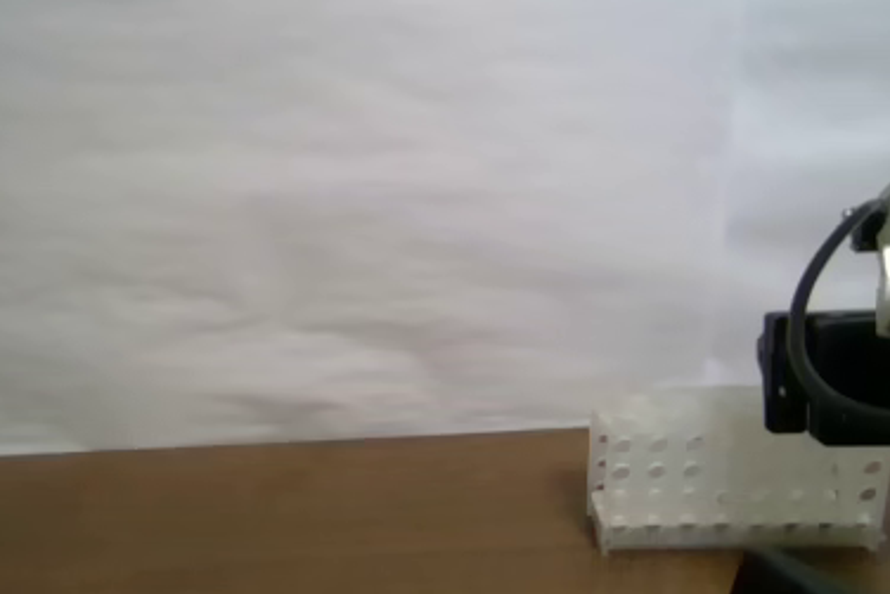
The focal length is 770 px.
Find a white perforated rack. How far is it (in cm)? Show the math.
Position in the image: (699, 479)
Edges: (738, 388), (740, 544)
Size in pixels = √((740 − 738)² + (544 − 388)²) = 156 px
Physical size ≈ 10.2 cm
Distance = focal length × physical size ÷ size in pixels = 770 × 10.2 ÷ 156 = 50.3 cm
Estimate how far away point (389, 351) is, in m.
0.669
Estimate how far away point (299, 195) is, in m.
0.632
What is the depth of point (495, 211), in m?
0.630
